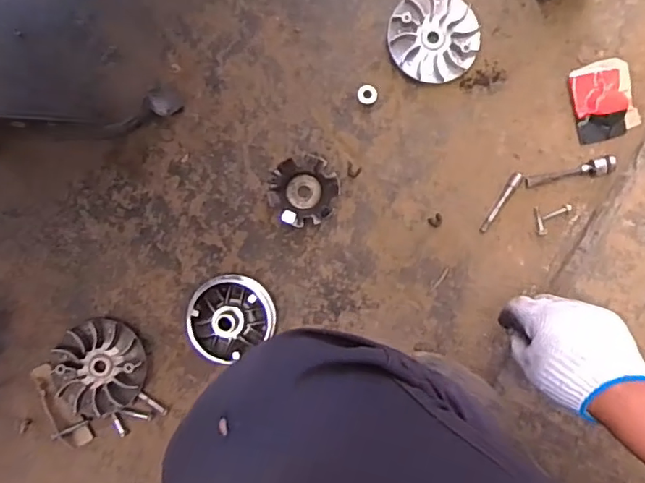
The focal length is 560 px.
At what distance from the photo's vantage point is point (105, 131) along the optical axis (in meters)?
0.680

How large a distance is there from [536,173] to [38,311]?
0.627 m

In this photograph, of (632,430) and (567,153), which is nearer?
(632,430)

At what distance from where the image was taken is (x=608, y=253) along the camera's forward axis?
64.6 centimetres

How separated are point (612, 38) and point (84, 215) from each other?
2.243ft

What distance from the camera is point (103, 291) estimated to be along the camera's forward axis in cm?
68.5

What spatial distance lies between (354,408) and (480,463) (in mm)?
81

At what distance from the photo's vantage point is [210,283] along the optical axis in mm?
672

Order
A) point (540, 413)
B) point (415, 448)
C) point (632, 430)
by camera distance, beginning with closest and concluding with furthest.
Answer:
point (415, 448)
point (632, 430)
point (540, 413)

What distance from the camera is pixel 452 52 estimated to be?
2.218 feet

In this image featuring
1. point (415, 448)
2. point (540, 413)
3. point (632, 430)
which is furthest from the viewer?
point (540, 413)

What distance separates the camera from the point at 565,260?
0.673 m

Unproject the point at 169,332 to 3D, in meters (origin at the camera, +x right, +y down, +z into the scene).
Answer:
(-0.184, 0.109, 0.679)

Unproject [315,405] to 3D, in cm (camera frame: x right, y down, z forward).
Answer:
(-0.4, 8.5, 28.9)

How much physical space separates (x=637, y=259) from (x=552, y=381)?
0.244 metres

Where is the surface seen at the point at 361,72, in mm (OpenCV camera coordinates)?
(48, -206, 684)

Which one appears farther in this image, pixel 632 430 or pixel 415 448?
pixel 632 430

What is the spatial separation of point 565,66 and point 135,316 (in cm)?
60.5

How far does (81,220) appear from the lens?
690 mm

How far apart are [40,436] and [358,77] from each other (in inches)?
22.93

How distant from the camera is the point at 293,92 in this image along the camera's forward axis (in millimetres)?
686

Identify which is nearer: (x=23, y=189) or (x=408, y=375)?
(x=408, y=375)

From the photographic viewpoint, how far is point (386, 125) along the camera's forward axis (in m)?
0.687
